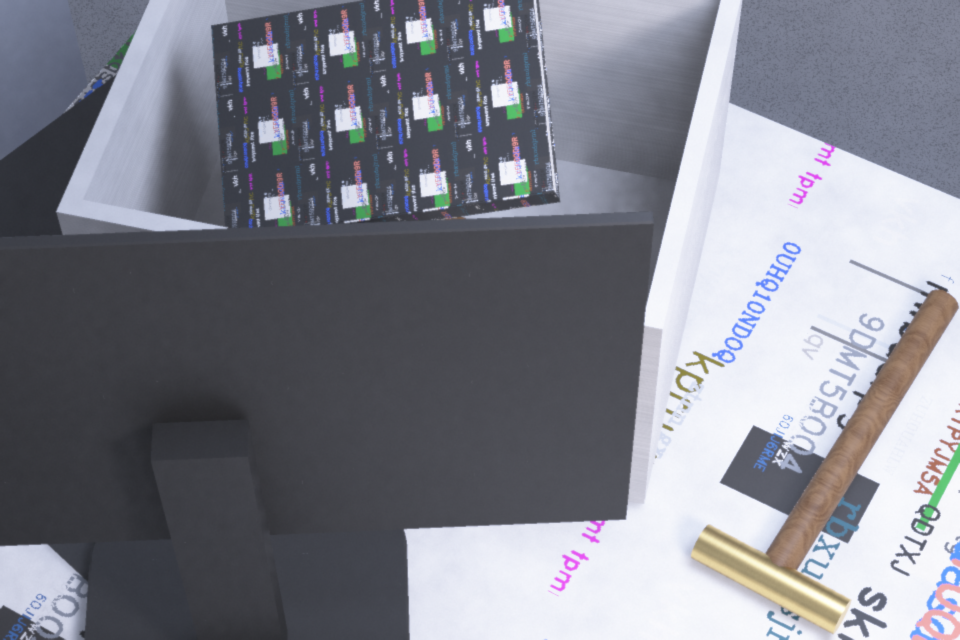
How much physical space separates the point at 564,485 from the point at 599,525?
0.207 metres

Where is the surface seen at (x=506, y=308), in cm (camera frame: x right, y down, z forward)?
(1.4, -0.6, 117.2)

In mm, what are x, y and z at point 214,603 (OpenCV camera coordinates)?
(-169, 180, 1383)

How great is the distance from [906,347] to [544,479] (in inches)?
15.05

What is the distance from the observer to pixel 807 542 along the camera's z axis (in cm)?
149.8

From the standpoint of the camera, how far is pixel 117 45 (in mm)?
2624

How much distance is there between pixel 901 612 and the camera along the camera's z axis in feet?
4.890

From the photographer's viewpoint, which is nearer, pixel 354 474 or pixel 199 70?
pixel 354 474

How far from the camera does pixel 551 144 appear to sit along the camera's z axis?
4.802 feet

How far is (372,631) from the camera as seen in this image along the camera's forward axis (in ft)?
4.830

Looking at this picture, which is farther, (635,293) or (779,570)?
(779,570)

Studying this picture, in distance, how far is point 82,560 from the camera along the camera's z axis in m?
1.516

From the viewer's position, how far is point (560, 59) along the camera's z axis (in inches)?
63.48

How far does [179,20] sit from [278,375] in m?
0.424

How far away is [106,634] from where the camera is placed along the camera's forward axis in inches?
57.99

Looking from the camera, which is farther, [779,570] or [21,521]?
[779,570]

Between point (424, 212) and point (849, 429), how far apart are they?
348 mm
